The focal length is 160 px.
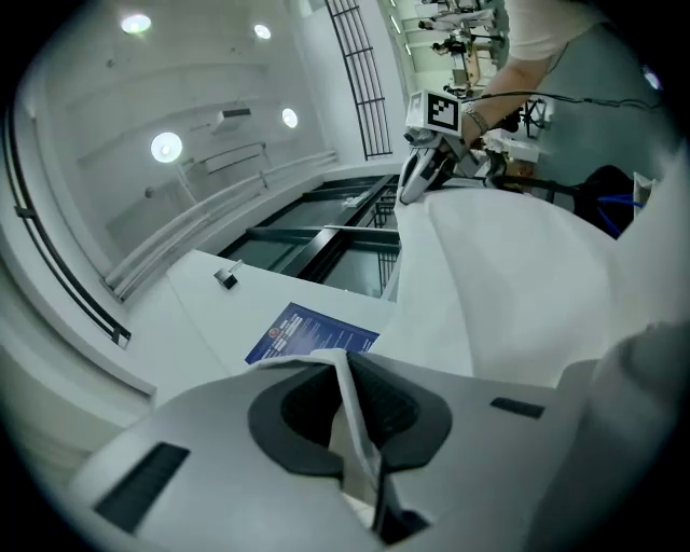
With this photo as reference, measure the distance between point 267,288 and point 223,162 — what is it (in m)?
3.58

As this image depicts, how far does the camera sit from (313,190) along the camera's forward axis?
404.0 centimetres

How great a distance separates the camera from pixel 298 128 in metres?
3.71

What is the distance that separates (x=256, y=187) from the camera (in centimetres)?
290.9

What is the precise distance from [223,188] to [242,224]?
43.11 inches

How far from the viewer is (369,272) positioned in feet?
4.45

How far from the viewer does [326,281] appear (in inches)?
54.35

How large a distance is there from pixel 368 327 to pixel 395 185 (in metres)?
2.85

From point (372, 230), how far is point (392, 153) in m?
4.07

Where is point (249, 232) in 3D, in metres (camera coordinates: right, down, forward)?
(-1.666, -0.698, 2.636)

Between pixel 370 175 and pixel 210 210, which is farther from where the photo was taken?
pixel 370 175

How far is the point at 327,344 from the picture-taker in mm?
510

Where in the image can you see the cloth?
(507,281)

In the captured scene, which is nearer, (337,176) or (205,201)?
(205,201)

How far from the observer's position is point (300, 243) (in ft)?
6.85

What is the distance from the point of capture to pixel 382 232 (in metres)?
1.50

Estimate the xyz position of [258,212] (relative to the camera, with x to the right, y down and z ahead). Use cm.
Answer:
(-162.7, -112.3, 282.4)

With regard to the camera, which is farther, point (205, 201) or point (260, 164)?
point (260, 164)
